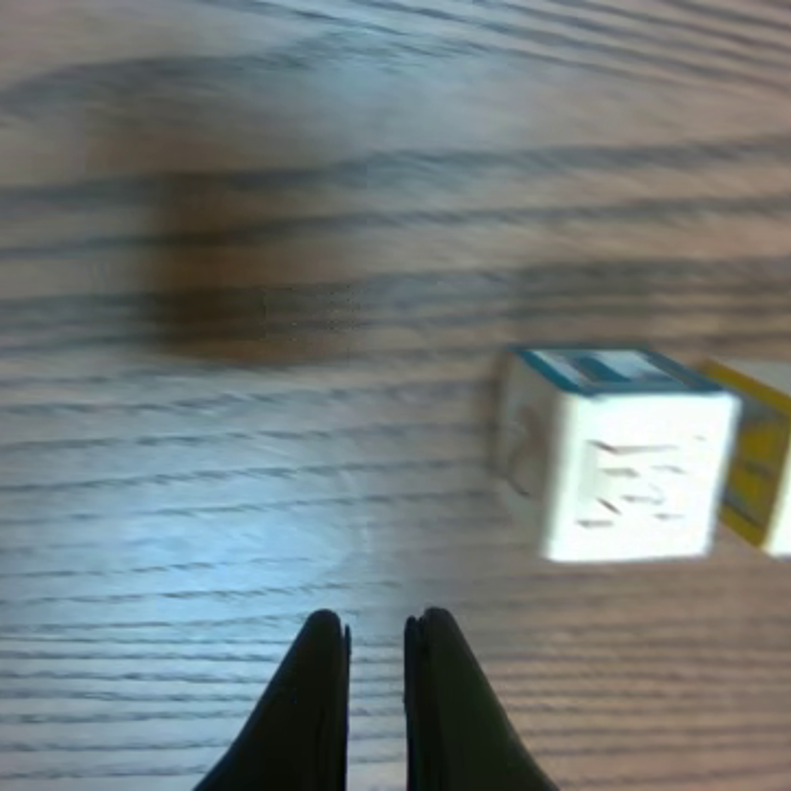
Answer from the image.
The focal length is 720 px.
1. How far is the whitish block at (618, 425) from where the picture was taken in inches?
approx. 4.5 inches
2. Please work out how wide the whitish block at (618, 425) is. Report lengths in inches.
approx. 1.6 inches
